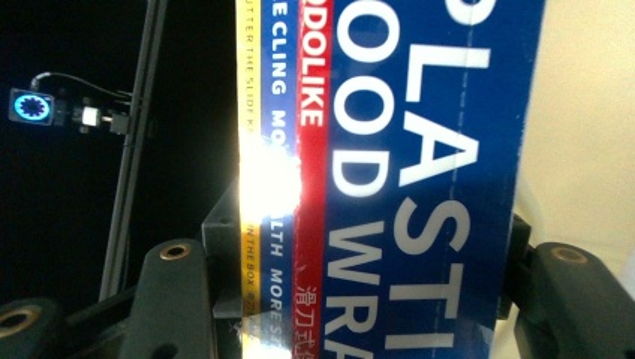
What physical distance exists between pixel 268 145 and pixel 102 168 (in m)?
0.909

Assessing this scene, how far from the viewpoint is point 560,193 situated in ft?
0.830

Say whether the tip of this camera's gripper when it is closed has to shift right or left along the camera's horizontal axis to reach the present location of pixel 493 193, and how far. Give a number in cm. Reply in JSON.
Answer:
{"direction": "right", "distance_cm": 2.7}

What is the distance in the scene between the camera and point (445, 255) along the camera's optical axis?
2.69 inches

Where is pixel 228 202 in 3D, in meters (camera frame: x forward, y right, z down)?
(0.086, -0.023, 0.006)

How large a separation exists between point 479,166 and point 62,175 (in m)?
0.962

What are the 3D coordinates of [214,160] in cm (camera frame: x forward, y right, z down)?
(90.9, -28.5, -5.1)

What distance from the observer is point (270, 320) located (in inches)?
2.83

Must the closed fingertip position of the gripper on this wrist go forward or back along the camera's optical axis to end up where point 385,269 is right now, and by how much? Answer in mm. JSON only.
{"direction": "back", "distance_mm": 44}

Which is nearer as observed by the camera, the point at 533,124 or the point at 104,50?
the point at 533,124

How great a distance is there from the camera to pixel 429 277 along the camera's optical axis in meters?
0.069

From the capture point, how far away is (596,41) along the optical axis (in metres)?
0.249

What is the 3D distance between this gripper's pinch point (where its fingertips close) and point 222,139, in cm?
84.6

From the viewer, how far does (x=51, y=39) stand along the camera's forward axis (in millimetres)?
703

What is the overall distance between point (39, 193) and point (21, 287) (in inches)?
9.83

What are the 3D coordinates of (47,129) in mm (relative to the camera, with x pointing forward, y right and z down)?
(742, -620, -114)

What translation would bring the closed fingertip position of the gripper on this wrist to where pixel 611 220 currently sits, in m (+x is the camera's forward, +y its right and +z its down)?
(0.112, 0.195, 0.022)

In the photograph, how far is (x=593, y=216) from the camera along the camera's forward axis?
0.232m

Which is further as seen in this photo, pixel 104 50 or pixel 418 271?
pixel 104 50

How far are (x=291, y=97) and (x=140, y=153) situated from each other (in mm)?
879

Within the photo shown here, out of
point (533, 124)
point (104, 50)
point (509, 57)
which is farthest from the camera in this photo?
point (104, 50)

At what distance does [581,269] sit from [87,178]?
3.152ft

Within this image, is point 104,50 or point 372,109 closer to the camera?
point 372,109

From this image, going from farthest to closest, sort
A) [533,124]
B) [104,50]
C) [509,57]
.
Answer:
[104,50], [533,124], [509,57]

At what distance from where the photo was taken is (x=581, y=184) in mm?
241

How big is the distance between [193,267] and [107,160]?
2.920 feet

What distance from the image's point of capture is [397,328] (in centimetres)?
7.2
